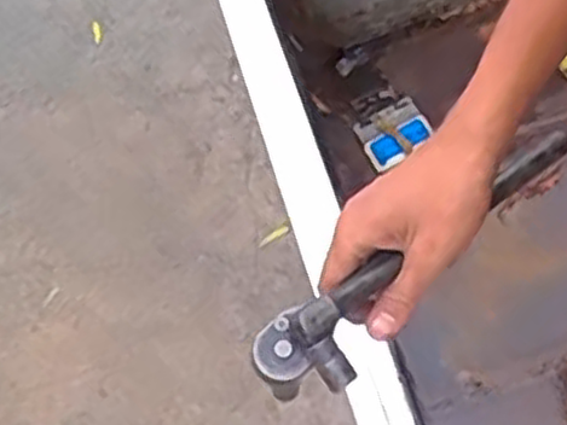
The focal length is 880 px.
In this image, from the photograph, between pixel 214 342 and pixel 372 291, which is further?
pixel 214 342

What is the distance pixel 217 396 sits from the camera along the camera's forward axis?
2.664m

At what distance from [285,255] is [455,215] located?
236.8cm

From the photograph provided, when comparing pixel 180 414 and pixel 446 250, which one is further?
pixel 180 414

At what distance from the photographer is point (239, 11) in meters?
0.754

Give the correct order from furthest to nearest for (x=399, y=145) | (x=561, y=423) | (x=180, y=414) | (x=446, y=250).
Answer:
(x=180, y=414) > (x=399, y=145) > (x=561, y=423) > (x=446, y=250)

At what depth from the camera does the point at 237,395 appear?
2654 millimetres

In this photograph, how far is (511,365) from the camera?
4.379ft

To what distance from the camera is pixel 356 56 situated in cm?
156.0

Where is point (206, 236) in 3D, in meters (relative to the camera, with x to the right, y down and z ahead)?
(-0.252, 0.077, 2.917)

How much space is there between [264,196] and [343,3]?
1404 mm

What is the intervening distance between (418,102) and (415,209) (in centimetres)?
111.4

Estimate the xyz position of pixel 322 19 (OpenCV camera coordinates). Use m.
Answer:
(0.070, -0.345, 1.568)

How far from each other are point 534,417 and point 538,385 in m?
0.048

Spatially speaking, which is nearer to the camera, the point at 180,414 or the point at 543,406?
the point at 543,406

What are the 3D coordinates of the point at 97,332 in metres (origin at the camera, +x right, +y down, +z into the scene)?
(-0.585, 0.380, 2.838)

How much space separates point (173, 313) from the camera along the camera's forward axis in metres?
2.805

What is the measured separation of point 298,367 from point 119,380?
236.5 cm

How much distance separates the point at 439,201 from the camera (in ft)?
1.537

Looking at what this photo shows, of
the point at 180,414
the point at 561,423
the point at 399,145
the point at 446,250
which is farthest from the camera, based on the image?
the point at 180,414

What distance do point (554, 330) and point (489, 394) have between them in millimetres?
150

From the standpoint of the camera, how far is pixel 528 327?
4.477ft

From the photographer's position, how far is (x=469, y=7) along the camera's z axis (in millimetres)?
1622
